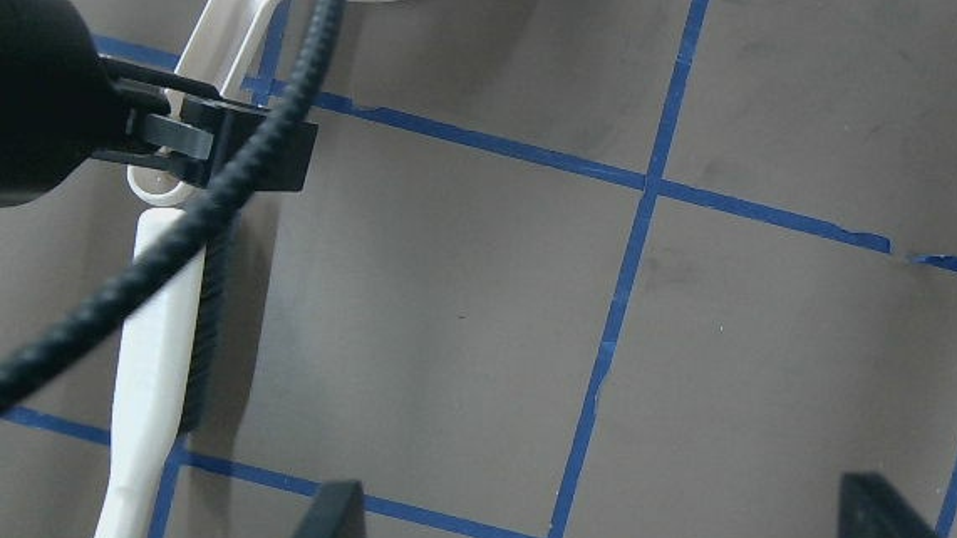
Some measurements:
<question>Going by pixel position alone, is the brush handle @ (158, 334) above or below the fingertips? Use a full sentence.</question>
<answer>In the 2D image, the brush handle @ (158, 334) is above the fingertips.</answer>
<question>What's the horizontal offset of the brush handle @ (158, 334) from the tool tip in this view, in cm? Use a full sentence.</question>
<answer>The lateral move that lines the hand up with the brush handle @ (158, 334) is 22.3 centimeters to the left.</answer>
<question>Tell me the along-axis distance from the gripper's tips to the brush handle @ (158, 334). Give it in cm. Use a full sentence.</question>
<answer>Along where the gripper points, the separation between its tips and the brush handle @ (158, 334) is 26.1 centimeters.</answer>
